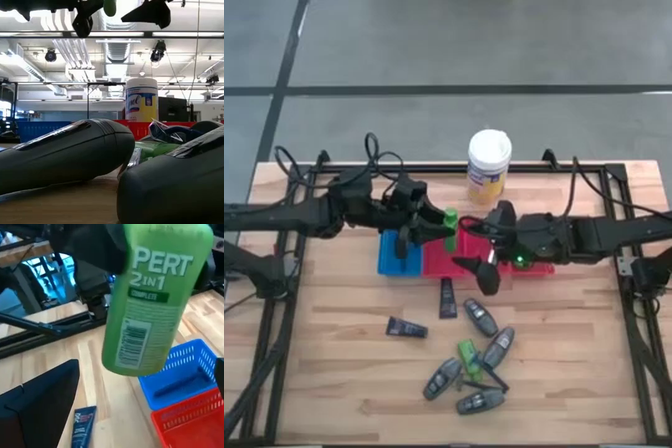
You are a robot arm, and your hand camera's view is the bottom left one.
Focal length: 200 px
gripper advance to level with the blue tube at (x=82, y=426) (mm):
194
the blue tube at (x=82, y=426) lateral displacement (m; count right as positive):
-0.104
